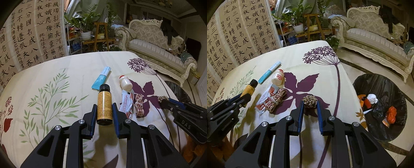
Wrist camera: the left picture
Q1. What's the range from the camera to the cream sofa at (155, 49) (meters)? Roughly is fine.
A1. 1.12 meters.

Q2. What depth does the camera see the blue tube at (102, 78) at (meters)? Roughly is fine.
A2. 0.20 meters.

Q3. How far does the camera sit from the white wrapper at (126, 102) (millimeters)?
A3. 148 millimeters.

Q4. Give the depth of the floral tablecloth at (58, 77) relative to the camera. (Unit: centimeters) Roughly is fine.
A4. 22 centimeters.

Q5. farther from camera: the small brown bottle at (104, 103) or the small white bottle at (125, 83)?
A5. The small white bottle.

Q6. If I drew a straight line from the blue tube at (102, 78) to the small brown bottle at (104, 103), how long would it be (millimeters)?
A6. 101 millimeters.

